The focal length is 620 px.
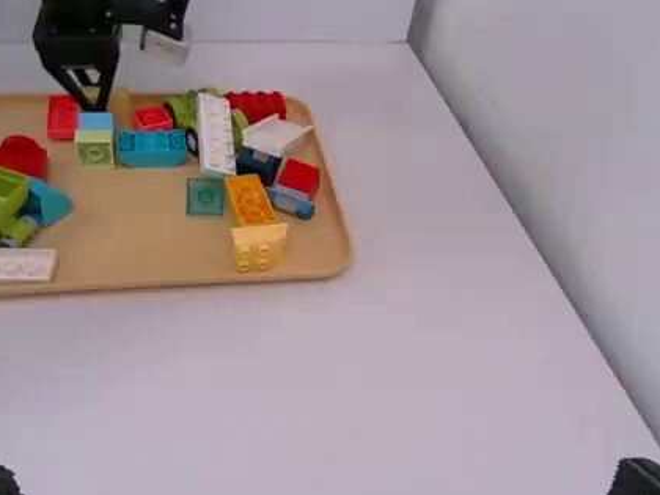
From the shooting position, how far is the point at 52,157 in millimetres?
580

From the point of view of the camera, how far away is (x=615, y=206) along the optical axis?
0.53 meters

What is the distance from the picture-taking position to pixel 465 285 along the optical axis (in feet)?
1.79

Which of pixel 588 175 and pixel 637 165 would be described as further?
pixel 588 175

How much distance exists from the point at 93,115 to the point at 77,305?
0.21 metres

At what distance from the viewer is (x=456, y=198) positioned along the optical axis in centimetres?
63.1

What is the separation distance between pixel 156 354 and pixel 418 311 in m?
0.21

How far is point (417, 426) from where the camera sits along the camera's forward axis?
17.26 inches

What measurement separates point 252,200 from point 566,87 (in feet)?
1.02

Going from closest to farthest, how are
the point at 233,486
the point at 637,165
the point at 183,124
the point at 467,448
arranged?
the point at 233,486
the point at 467,448
the point at 637,165
the point at 183,124

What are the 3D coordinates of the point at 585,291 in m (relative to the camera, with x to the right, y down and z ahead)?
(0.234, 0.041, 0.570)

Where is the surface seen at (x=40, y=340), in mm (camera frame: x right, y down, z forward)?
(-212, 68, 441)

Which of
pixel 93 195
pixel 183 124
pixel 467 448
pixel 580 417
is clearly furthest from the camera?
pixel 183 124

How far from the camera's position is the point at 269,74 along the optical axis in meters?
0.75

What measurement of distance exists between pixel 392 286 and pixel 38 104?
414mm

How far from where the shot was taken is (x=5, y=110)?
2.038 ft

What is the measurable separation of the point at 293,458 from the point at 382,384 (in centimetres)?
9.2

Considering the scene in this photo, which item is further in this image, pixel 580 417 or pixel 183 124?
pixel 183 124

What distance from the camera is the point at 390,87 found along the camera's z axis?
0.77 metres

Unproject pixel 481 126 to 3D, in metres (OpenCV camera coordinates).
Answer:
(0.177, -0.141, 0.732)

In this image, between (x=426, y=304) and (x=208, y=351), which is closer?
(x=208, y=351)

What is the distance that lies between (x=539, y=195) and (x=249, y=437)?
389 millimetres

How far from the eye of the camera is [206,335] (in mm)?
466
